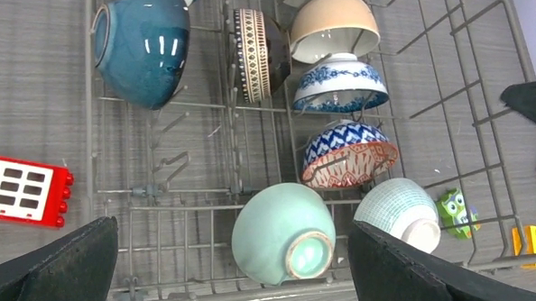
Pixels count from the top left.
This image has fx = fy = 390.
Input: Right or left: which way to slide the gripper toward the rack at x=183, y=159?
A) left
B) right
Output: A
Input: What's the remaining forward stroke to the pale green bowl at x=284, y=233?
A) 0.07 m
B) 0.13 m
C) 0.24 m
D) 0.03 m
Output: B
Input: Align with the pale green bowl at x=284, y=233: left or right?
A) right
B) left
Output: A
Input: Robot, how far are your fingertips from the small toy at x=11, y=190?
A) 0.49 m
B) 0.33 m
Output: B
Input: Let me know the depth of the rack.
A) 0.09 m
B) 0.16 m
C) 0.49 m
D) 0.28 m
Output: C
